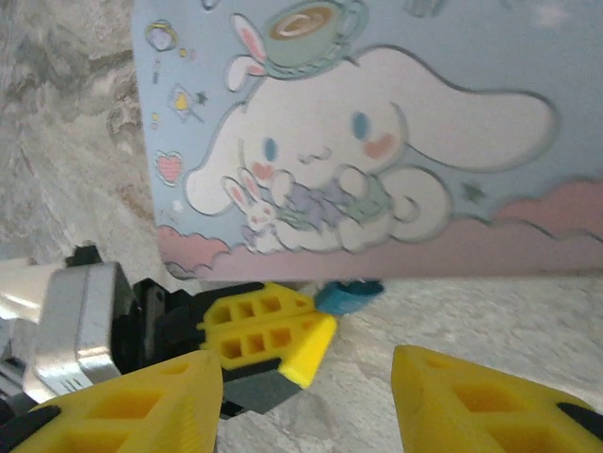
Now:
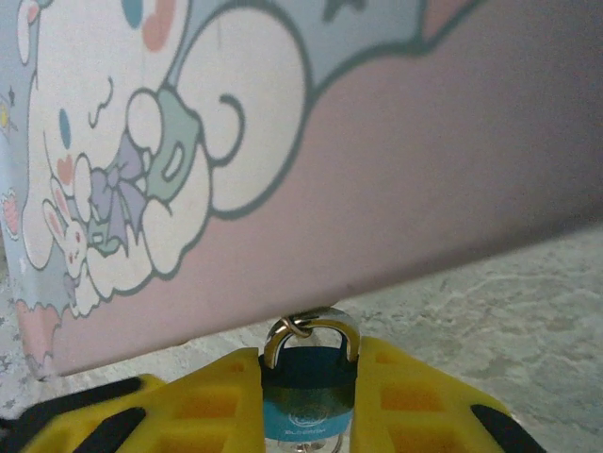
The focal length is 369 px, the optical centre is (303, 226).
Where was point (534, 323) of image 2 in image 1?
[465, 313]
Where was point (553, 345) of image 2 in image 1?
[471, 326]
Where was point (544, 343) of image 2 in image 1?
[467, 324]
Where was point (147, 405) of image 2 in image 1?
on the gripper
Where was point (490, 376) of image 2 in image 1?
[436, 336]
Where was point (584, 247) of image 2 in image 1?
[496, 282]
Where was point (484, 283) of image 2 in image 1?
[444, 289]
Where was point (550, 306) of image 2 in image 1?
[474, 307]
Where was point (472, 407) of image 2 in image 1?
on the gripper
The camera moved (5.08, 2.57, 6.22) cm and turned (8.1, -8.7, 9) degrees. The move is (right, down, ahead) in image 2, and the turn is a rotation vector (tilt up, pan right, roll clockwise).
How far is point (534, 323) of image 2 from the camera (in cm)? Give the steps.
Same point in image 1: (465, 313)
Lens distortion: small
Without the rotation = (465, 313) rotated by (-8.1, 8.7, -9) degrees = (564, 346)
Parallax in x = 564 - 534 = 30 px
Pixels from centre = 564 - 303 = 261 px
Depth = (focal length * move right - pixels from centre * move ahead) / parallax = (369 * 5.08 - 261 * 6.22) / 30 = (1874.52 - 1623.42) / 30 = 251.1 / 30 = 8.4 cm
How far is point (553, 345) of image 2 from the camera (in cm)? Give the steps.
Same point in image 1: (471, 326)
Lens distortion: small
Without the rotation = (471, 326) rotated by (-8.1, 8.7, -9) degrees = (575, 360)
Parallax in x = 575 - 553 = 22 px
Pixels from centre = 575 - 303 = 272 px
Depth = (focal length * move right - pixels from centre * move ahead) / parallax = (369 * 5.08 - 272 * 6.22) / 22 = (1874.52 - 1691.84) / 22 = 182.68 / 22 = 8.3 cm
